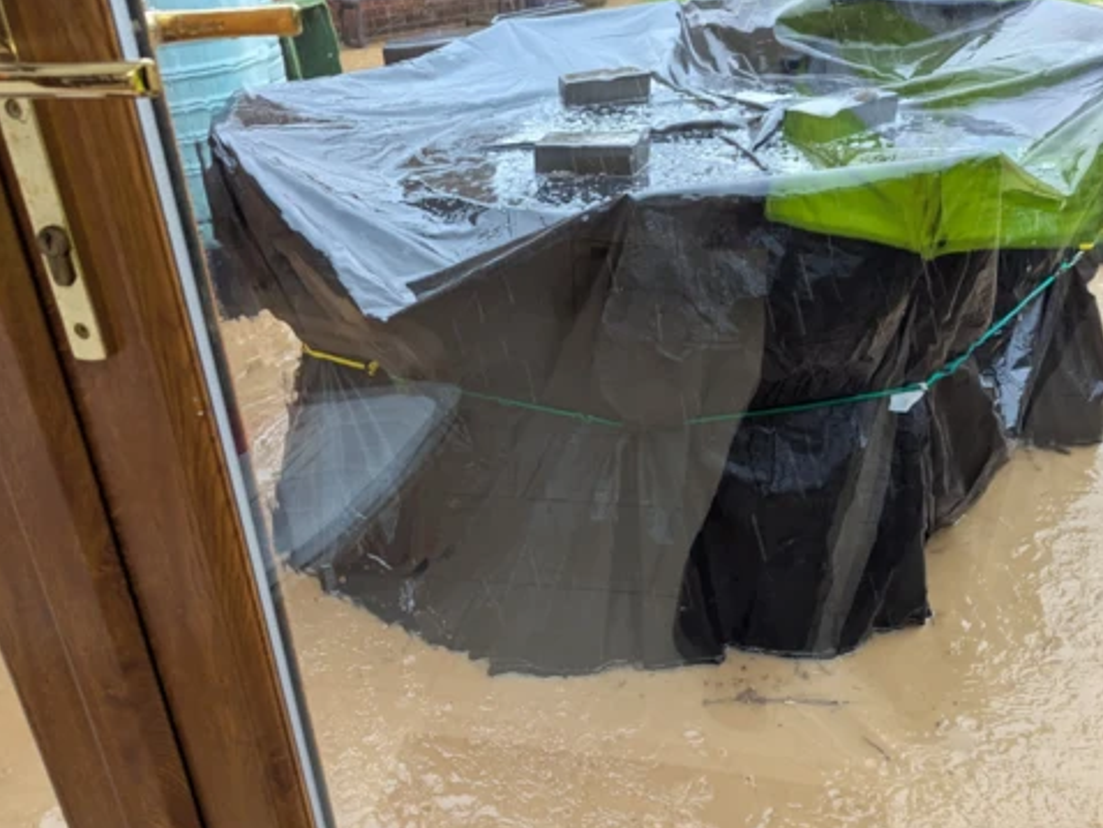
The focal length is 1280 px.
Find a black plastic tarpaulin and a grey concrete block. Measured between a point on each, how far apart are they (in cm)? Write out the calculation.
Black plastic tarpaulin: at (688, 310), depth ≈ 211.5 cm
Grey concrete block: at (594, 153), depth ≈ 224.6 cm
Gap across the image ≈ 32.6 cm
Depth gap = 224.6 - 211.5 = 13.1 cm
Total distance = √(gap across the image² + depth gap²) = √(32.6² + 13.1²) = 35.1 cm
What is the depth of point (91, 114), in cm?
103.6
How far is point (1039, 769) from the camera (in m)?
2.161
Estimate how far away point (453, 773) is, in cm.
227.0
